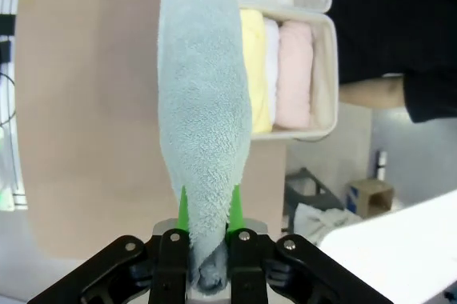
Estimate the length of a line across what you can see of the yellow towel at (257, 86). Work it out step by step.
Actual size ≈ 20.6 cm
Edges: (252, 10), (260, 132)
Size in pixels = √((260 − 252)² + (132 − 10)²) = 122 px
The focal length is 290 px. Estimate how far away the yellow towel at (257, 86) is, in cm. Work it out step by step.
Distance from the camera = focal length × actual size / size in pixels = 290 × 20.6 / 122 = 49.0 cm
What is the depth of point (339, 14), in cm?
60.4
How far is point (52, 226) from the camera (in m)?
0.58
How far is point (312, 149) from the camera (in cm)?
162.8
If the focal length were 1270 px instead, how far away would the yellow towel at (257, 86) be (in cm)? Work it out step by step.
Distance from the camera = focal length × actual size / size in pixels = 1270 × 20.6 / 122 = 214.4 cm
